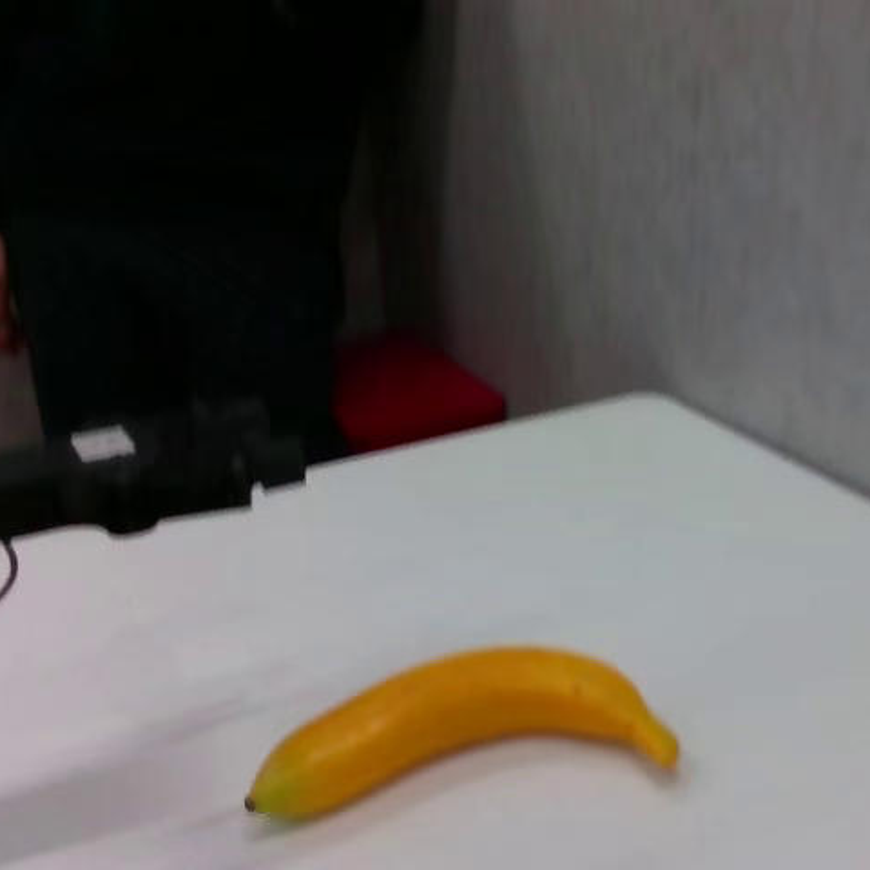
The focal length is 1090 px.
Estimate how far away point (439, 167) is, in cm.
128.4
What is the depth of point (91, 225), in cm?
120.0
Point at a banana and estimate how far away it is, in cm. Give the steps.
Location: (468, 698)
Edges: (276, 750), (642, 700)
Size in the image = sqrt((642 - 276)^2 + (750 - 700)^2) = 369 px
Actual size: about 16.5 cm
Depth = focal length * actual size / size in the image = 1090 * 16.5 / 369 = 48.7 cm
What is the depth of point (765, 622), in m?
0.61
